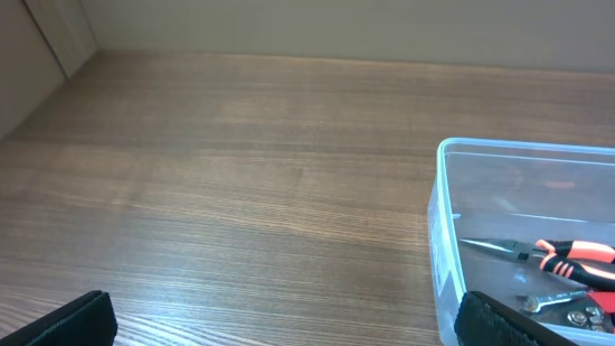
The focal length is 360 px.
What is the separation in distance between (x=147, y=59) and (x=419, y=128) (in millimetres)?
515

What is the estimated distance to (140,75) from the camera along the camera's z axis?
25.43 inches

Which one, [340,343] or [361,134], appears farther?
[361,134]

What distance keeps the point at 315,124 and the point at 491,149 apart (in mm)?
247

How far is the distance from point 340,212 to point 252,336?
169 millimetres

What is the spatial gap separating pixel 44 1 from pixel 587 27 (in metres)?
0.870

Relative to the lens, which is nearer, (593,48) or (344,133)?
(344,133)

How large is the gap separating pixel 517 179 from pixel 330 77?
0.338m

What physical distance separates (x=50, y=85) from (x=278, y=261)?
54.1cm

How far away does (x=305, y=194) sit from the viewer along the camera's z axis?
1.470 feet

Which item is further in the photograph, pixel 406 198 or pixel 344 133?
pixel 344 133

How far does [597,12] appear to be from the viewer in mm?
557

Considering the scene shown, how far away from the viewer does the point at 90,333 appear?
0.264 ft

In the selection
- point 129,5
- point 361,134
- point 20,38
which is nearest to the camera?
point 361,134

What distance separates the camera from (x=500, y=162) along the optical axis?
375 mm

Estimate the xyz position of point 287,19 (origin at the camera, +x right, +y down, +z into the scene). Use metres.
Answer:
(-0.034, -0.262, 0.625)

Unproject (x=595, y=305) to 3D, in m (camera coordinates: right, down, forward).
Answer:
(0.256, 0.118, 0.331)

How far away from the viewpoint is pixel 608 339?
0.806 ft

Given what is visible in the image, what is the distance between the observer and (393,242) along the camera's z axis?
40.0 cm

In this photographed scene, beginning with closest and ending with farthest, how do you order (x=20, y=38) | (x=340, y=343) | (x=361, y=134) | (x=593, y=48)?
(x=340, y=343), (x=361, y=134), (x=20, y=38), (x=593, y=48)

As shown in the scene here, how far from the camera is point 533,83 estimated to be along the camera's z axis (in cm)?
59.3

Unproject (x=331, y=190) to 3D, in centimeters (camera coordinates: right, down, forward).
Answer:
(2.9, 2.2, 45.1)

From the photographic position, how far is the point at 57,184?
18.42 inches
